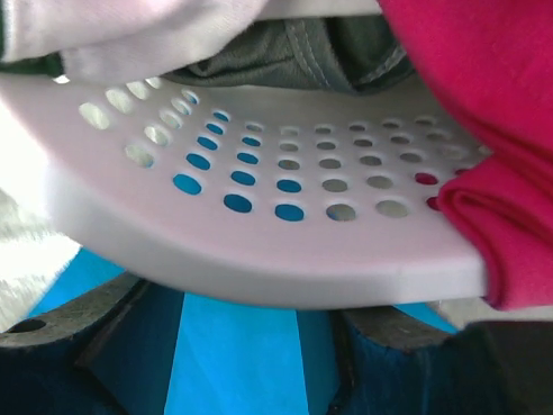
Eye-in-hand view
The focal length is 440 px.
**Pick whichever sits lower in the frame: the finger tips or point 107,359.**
Point 107,359.

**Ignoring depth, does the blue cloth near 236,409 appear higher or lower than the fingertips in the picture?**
Lower.

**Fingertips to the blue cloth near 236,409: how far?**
Approx. 10 centimeters.

